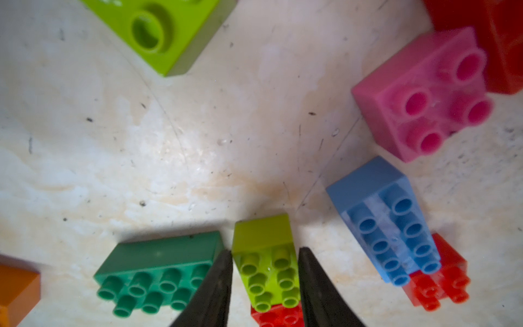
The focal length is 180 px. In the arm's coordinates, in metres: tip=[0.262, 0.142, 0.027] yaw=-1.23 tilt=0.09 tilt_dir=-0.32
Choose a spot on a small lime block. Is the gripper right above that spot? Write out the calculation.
Small lime block: pixel (263, 235)
Where the gripper would land: (263, 265)
Offset right in the image: about 0.001 m
Offset up in the image: about 0.014 m
Image right, in the arm's axes = (cos(yaw), sin(yaw)) = (cos(-1.23), sin(-1.23)) = (0.334, -0.942)
Image up, in the arm's axes = (-sin(yaw), cos(yaw)) = (0.942, 0.334)
Move = offset right * image right + offset up * image up = 0.001 * (0.334, -0.942) + 0.014 * (0.942, 0.334) = (0.014, 0.004) m
Target = tip + move = (0.262, 0.142) + (0.014, 0.004) = (0.276, 0.146) m
Length of the move = sqrt(0.014^2 + 0.004^2) = 0.015 m
Lined up (within 0.02 m)? 0.015 < 0.02, so yes
